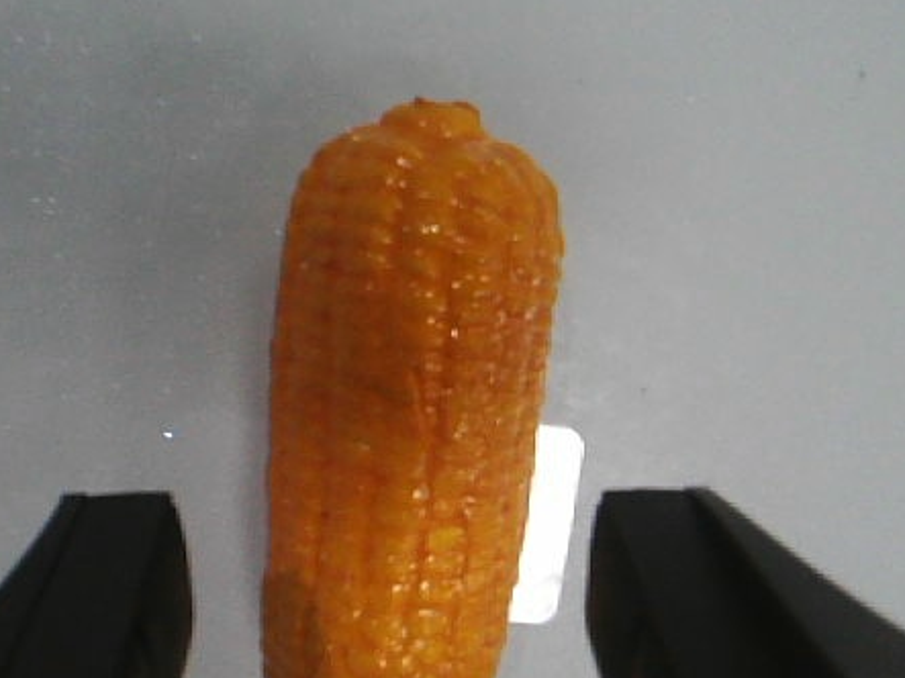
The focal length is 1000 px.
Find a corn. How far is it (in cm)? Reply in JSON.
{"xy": [421, 250], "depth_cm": 15.6}
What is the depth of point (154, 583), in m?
0.100
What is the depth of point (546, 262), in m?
0.165
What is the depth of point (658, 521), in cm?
10.5
